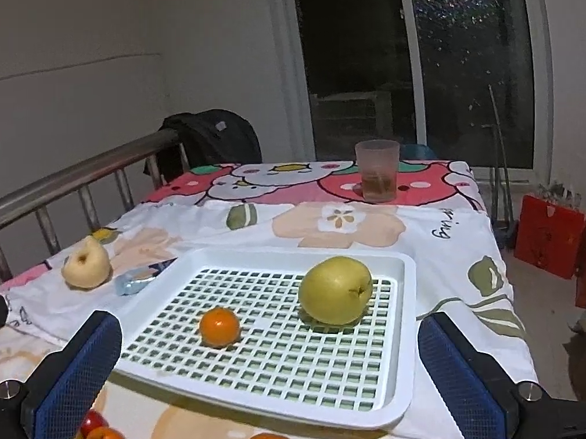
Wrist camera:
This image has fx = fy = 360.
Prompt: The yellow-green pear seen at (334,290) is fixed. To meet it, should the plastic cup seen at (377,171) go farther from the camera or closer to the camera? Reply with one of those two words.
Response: Closer.

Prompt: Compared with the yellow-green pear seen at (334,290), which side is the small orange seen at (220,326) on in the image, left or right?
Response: Left.

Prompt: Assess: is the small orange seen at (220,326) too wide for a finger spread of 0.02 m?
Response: Yes.

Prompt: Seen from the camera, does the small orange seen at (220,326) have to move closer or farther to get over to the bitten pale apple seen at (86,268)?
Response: Farther.

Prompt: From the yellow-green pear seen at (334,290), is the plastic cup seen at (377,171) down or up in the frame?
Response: Up.

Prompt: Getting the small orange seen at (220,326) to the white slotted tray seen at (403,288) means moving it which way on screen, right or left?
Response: Right.

